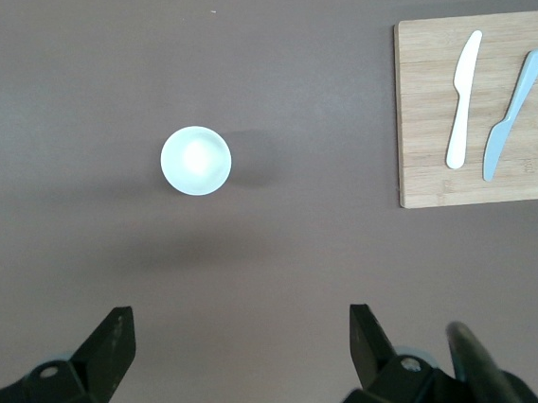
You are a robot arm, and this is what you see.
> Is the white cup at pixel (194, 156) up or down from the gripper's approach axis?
It's up.
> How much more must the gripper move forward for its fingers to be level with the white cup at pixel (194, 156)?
Estimated 28.4 centimetres.
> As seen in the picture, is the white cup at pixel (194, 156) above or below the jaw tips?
In the picture, the white cup at pixel (194, 156) is above the jaw tips.
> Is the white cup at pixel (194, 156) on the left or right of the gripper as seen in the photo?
Left, that's it.
